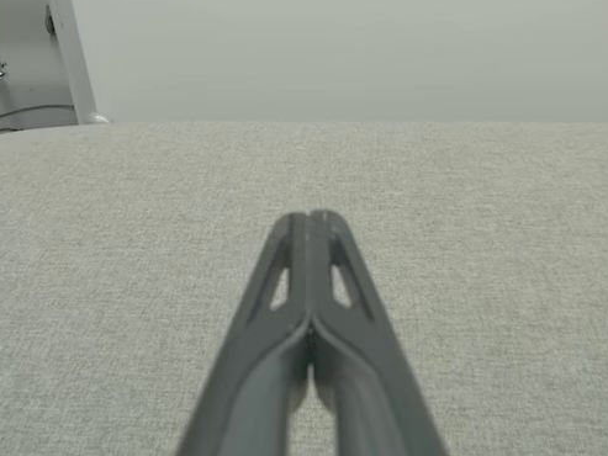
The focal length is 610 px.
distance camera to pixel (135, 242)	0.340m
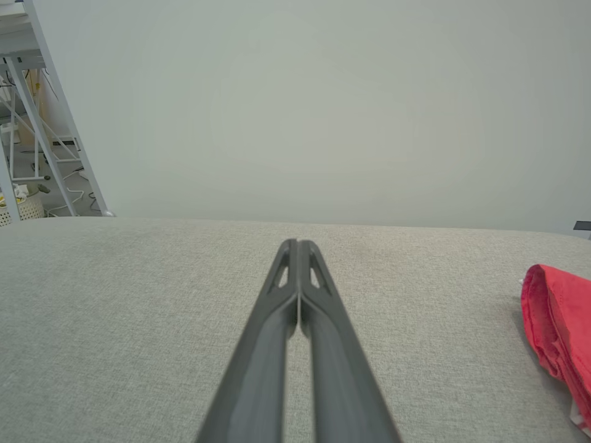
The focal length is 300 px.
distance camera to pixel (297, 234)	0.457m
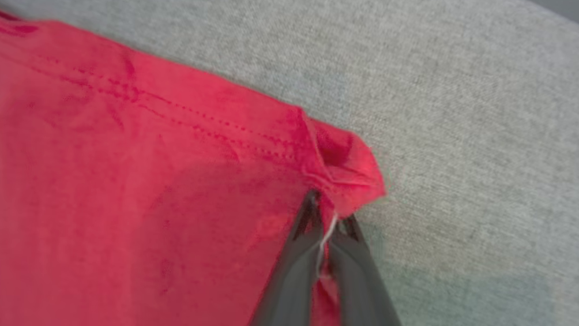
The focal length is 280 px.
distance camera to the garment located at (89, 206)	0.105m
